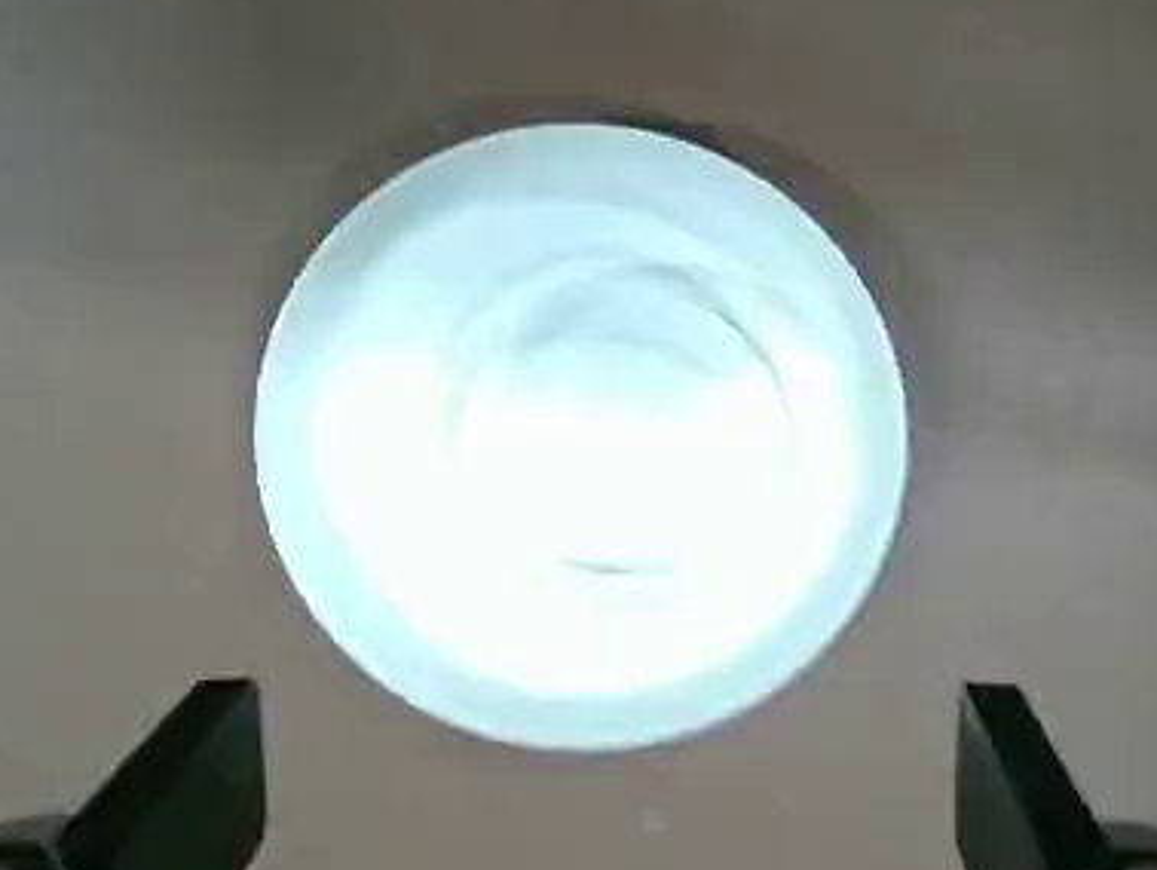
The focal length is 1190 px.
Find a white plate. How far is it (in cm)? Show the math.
Location: (583, 421)
Edge pixels: (255, 438), (904, 438)
Apparent span = 904 - 255 = 649 px
Physical span: about 18.5 cm
Depth = focal length * physical span / apparent span = 1190 * 18.5 / 649 = 33.9 cm
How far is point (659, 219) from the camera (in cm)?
33.8
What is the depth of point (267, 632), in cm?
36.5
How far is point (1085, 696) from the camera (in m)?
0.376
